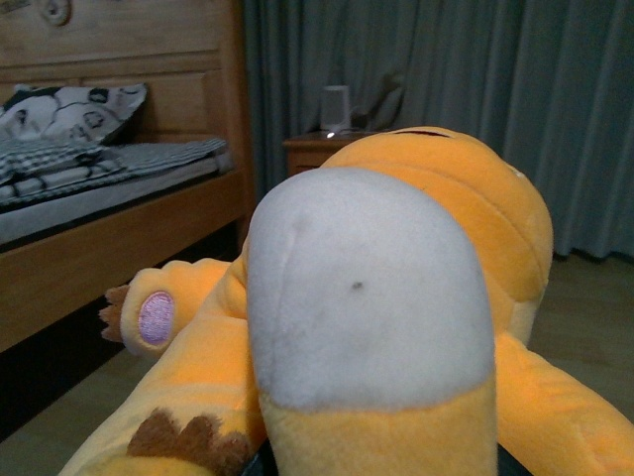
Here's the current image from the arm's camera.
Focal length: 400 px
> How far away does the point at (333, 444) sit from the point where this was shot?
About 65 mm.
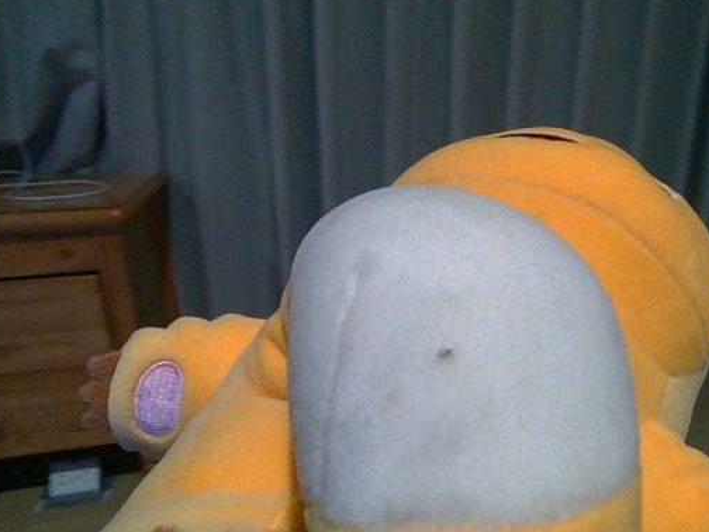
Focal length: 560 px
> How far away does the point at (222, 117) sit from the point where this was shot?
About 1190 mm.
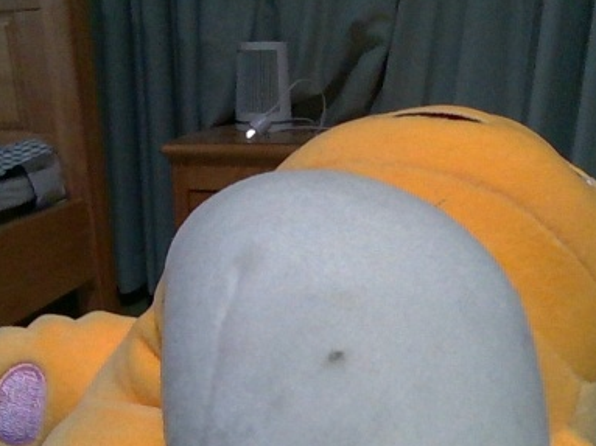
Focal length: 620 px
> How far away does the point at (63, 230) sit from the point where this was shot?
About 977 mm.
